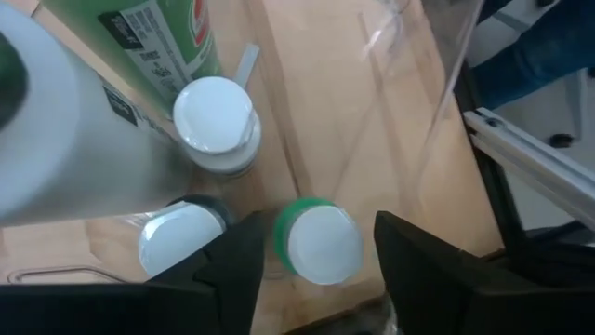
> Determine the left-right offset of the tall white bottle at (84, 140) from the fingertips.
Left by 59 millimetres
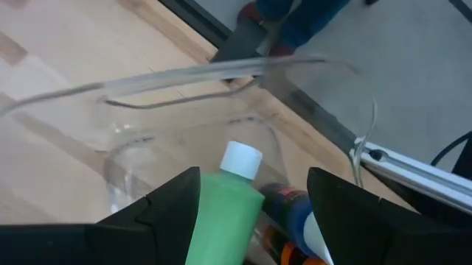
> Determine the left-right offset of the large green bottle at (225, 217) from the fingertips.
Left by 18 millimetres
